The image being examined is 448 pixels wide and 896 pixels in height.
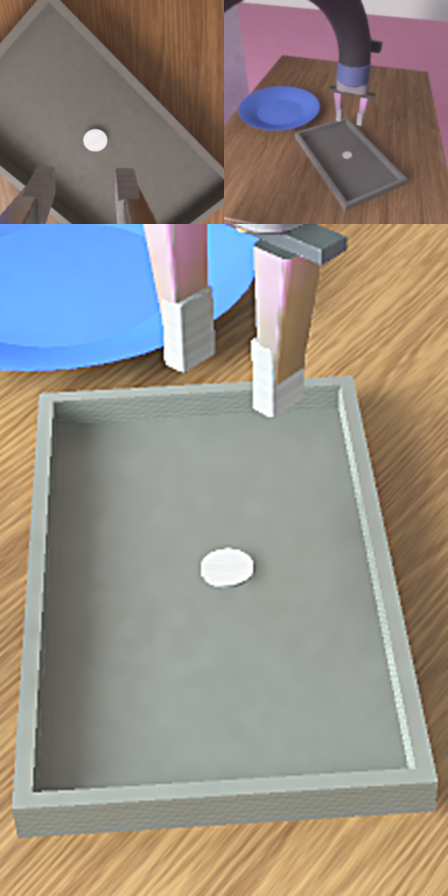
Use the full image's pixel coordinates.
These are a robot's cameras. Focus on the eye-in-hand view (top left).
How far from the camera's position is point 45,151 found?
24.6 centimetres

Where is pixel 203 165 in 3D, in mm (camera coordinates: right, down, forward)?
(91, 53, 257)

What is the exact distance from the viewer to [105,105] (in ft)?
0.771

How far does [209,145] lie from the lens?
0.834 feet

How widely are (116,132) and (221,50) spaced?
0.119m

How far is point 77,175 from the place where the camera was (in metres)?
0.255

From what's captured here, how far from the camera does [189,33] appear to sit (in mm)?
222

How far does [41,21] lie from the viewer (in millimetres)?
211

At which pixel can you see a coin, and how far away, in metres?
(95,140), 0.242 metres

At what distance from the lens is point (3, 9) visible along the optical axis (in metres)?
0.210

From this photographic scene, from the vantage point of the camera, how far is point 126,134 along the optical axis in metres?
0.244

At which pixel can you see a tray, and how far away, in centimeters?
(53, 118), 23.6 centimeters

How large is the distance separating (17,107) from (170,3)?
0.164 m

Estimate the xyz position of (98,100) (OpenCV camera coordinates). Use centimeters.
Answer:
(-1.3, -1.0, 23.3)
